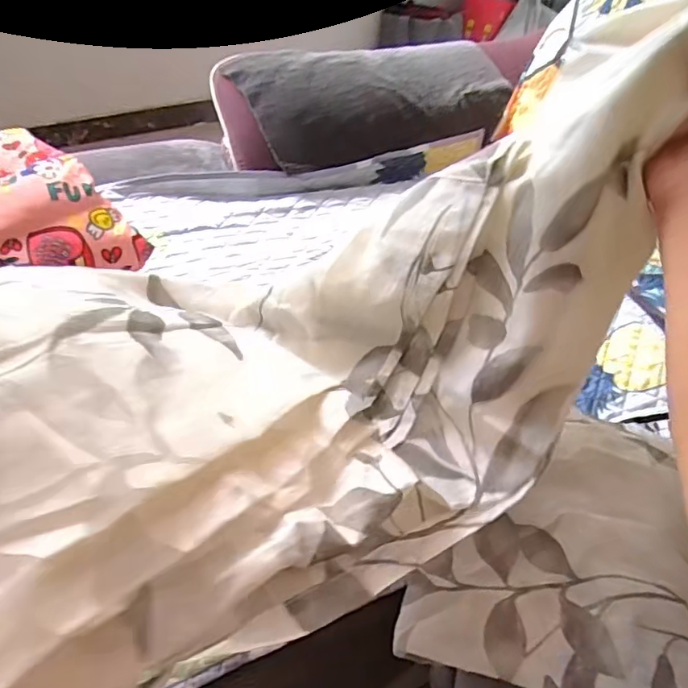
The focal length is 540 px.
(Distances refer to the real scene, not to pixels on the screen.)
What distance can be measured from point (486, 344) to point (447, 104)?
775 mm

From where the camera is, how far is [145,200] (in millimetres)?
951

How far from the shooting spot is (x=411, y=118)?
1072 millimetres

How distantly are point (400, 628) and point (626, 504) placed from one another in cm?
22.5

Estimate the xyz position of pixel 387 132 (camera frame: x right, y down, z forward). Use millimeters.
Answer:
(87, -418, 1066)

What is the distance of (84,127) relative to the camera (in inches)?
78.03

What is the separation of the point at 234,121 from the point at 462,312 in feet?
2.399

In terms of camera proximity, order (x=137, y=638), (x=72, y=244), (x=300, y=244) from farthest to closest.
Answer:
1. (x=300, y=244)
2. (x=72, y=244)
3. (x=137, y=638)

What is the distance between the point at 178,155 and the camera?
3.685 ft

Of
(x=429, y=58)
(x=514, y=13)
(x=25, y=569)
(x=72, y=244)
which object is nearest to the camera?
(x=25, y=569)

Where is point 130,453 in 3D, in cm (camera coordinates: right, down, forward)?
(-12.6, 6.5, 32.0)

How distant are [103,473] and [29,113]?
205.8 centimetres

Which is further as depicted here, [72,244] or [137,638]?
[72,244]

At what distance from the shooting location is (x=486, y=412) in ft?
1.509

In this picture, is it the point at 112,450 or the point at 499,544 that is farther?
the point at 499,544

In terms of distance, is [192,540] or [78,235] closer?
[192,540]

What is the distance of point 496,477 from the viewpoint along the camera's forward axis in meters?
0.439

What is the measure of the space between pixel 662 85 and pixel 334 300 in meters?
0.319

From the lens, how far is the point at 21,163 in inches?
30.72

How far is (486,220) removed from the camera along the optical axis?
1.541ft

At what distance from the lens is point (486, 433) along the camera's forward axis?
1.513 ft

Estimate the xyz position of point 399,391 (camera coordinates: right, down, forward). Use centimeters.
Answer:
(5.2, 4.5, 50.3)

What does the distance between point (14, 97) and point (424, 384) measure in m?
2.022
